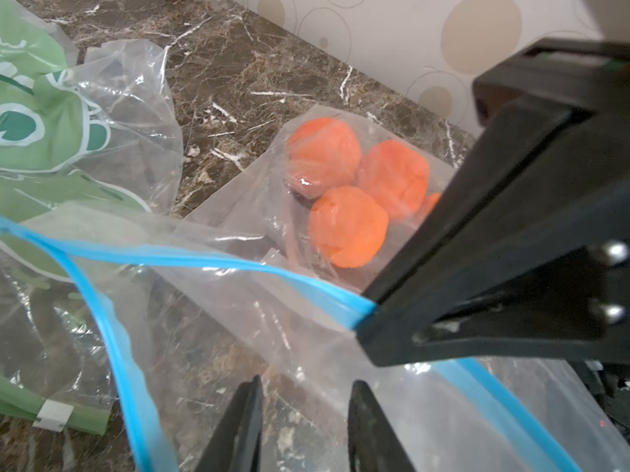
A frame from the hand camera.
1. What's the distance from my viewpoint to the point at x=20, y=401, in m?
0.164
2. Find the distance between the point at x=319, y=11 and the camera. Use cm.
52.7
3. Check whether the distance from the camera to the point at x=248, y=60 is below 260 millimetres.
Nope
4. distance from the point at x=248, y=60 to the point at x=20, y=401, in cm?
41.2
